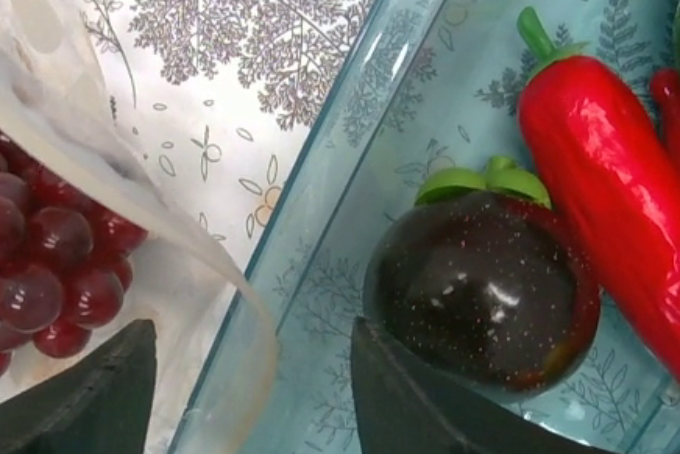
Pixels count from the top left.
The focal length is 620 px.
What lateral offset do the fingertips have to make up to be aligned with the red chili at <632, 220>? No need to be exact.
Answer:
4 in right.
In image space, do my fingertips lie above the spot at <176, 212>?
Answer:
No.
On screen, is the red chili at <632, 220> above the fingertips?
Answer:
Yes.
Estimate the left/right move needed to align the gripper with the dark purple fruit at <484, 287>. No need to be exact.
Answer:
2 in right.
